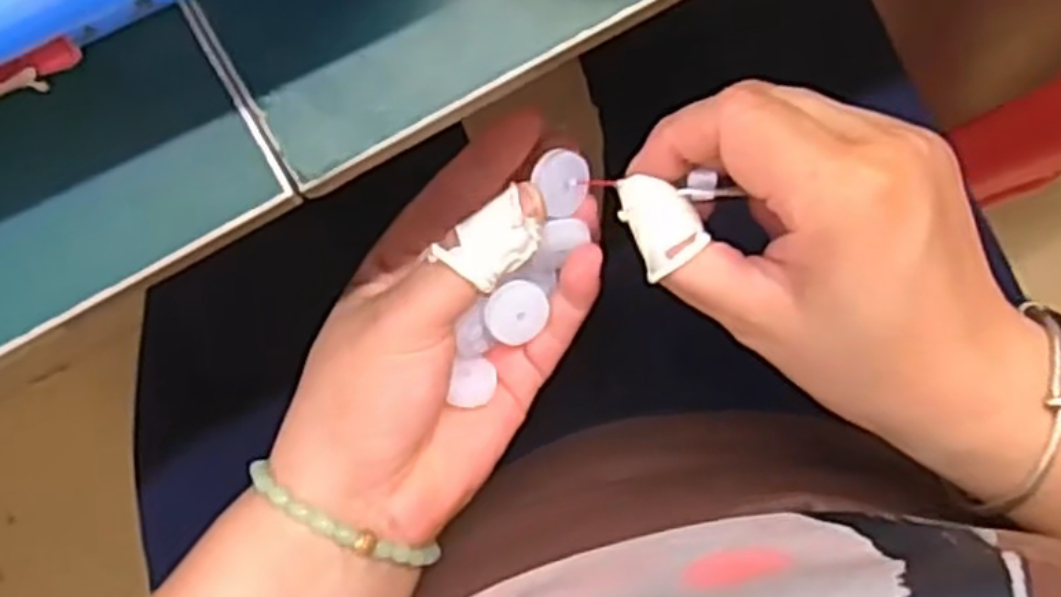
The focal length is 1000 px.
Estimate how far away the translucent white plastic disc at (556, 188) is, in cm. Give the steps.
Edges: (560, 148), (560, 218)
Physical size ≈ 2.2 cm
Apparent size = 218 − 148 = 70 px
Depth = focal length × physical size / apparent size = 1000 × 2.2 / 70 = 31.4 cm
